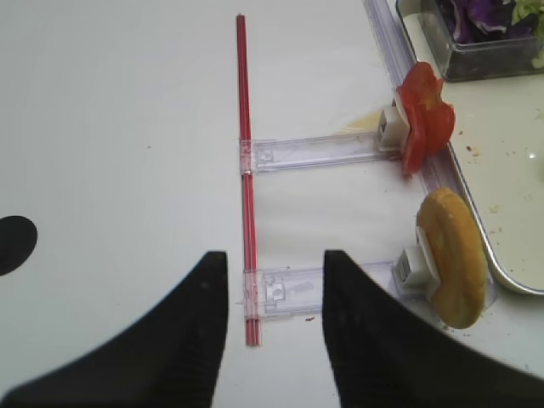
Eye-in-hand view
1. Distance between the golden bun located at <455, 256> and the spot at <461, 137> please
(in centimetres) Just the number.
17
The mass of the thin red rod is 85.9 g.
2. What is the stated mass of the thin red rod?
The stated mass of the thin red rod is 85.9 g.
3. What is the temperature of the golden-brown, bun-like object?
Its temperature cannot be determined from the photo.
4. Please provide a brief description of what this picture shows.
The picture shows a white surface with a thin red rod, clear plastic strips, a red object and a golden-brown bun-like object each attached to a small white block, part of a tray and a container at the right, and two dark gripper fingers at the bottom edge.
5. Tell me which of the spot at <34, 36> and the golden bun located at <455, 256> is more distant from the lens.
spot at <34, 36>
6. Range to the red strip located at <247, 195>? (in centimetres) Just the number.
35
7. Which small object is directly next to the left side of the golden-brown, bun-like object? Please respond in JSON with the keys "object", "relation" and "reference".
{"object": "white block", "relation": "next to", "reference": "golden-brown bun-like object"}
